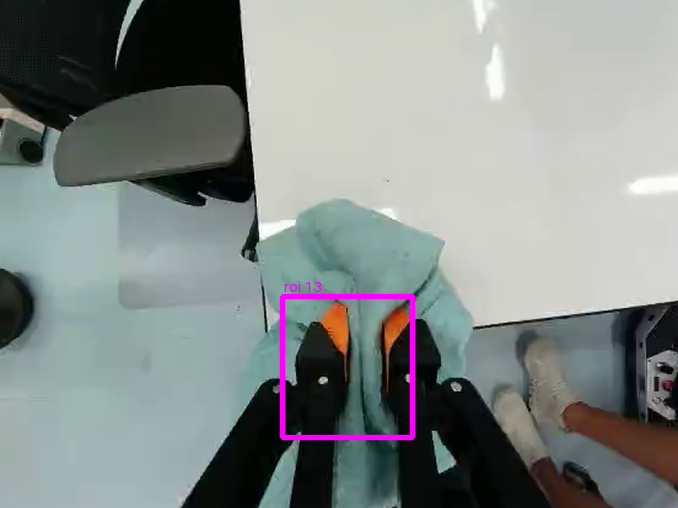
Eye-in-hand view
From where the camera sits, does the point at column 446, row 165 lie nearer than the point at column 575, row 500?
Yes
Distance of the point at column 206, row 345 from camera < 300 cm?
Yes
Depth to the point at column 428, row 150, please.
29.2 cm
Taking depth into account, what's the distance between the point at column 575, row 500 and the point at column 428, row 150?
89.4 cm
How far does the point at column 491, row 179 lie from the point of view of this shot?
27.9 cm
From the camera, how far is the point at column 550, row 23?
28.9 cm
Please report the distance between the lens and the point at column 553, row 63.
28.3 cm
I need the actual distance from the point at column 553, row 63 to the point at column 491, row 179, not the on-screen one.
14.1 cm
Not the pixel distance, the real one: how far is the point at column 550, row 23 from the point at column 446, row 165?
19.0 cm
